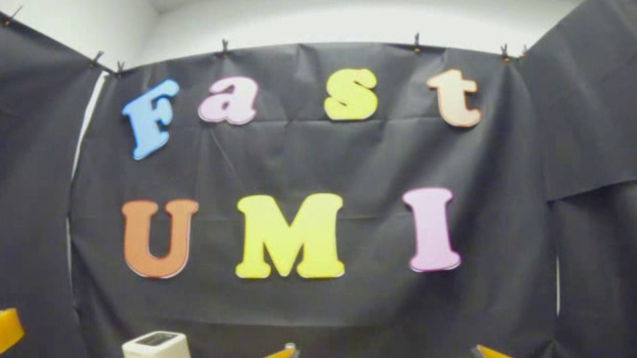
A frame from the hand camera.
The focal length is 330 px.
Prompt: From where this photo was taken, how far away is the point at (x=241, y=31)? Tell me briefly.
Response: Estimated at 188 centimetres.

Prompt: Camera distance of the point at (x=430, y=229)? Tell me briefly.
Response: Approximately 101 centimetres.

Prompt: Does the point at (x=542, y=200) fall at a range of less than 60 centimetres from the camera? Write 1 for yes and 0 for no.
Response: 0

Prompt: dist the point at (x=224, y=246) to the point at (x=241, y=31)? Tell me briefly.
Response: approx 158 centimetres

